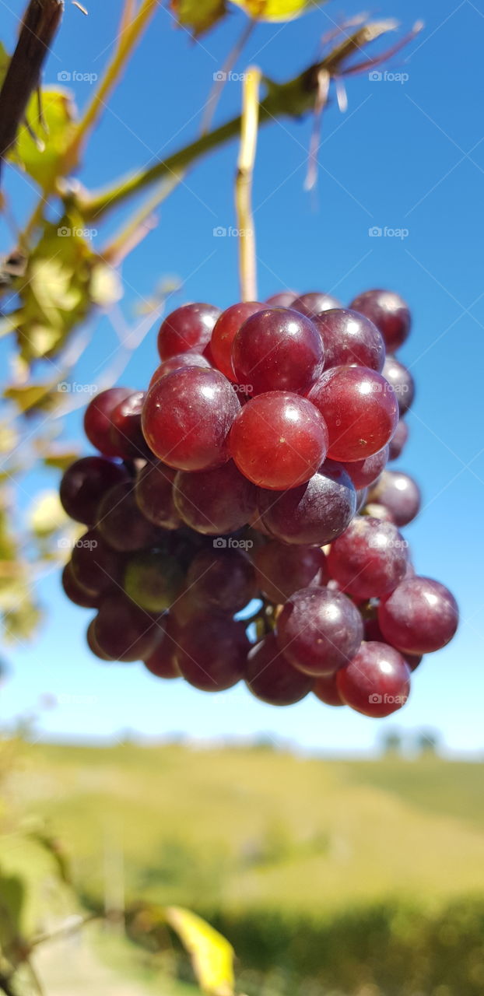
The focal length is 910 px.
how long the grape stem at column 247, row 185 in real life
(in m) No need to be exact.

0.05

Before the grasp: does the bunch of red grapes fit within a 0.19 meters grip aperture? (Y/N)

Y.

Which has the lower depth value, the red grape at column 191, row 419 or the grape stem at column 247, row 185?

red grape

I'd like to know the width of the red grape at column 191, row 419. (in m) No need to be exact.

0.02

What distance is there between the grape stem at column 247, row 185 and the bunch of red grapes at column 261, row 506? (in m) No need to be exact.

0.07

